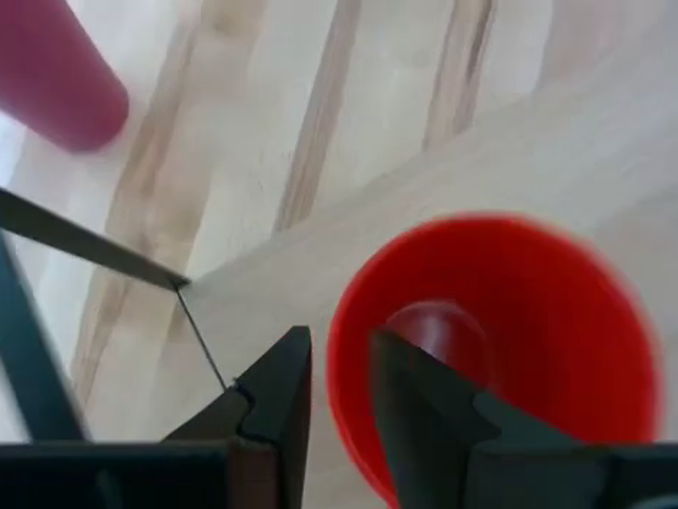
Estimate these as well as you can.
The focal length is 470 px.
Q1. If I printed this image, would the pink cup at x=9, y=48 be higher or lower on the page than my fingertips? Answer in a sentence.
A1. In the image, the pink cup at x=9, y=48 appears higher than the fingertips.

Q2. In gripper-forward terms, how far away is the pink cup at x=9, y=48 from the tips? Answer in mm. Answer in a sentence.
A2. Looking down the gripper's axis, the fingertips are behind the pink cup at x=9, y=48 by 123 millimetres.

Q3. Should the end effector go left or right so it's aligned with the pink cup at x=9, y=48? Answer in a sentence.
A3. From the hand's current position, the pink cup at x=9, y=48 is to the left.

